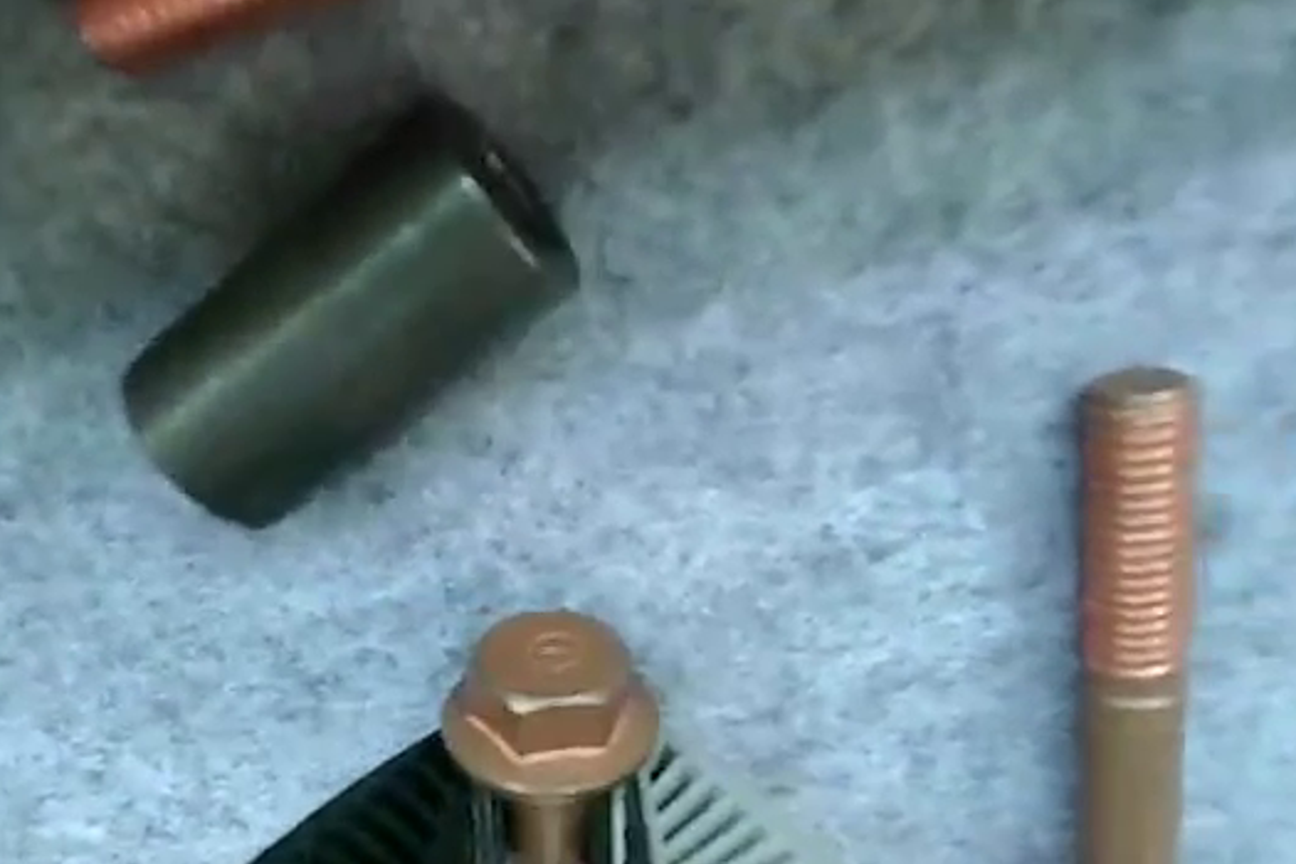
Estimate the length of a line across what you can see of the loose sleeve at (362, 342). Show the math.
True size ≈ 1.7 cm
Edge pixels: (269, 237), (422, 411)
Size in pixels = √((422 - 269)² + (411 - 237)²) = 232 px
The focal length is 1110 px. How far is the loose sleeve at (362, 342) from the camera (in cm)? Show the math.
Depth = focal length × true size / size in pixels = 1110 × 1.7 / 232 = 8.1 cm
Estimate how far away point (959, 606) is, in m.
0.107
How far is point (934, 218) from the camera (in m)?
0.089
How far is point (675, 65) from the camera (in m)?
0.084
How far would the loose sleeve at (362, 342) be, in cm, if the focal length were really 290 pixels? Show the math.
Depth = focal length × true size / size in pixels = 290 × 1.7 / 232 = 2.1 cm
